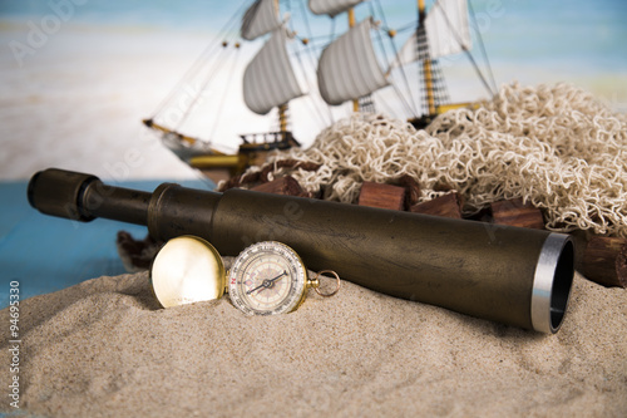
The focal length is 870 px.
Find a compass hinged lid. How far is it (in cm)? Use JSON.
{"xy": [187, 273], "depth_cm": 54.2}
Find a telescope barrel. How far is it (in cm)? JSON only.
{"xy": [349, 244], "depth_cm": 54.5}
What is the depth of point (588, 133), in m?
0.700
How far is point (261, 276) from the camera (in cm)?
53.4
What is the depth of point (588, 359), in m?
0.501
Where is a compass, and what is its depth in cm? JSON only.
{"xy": [243, 281], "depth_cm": 53.5}
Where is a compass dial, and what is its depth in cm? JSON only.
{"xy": [267, 279], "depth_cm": 53.3}
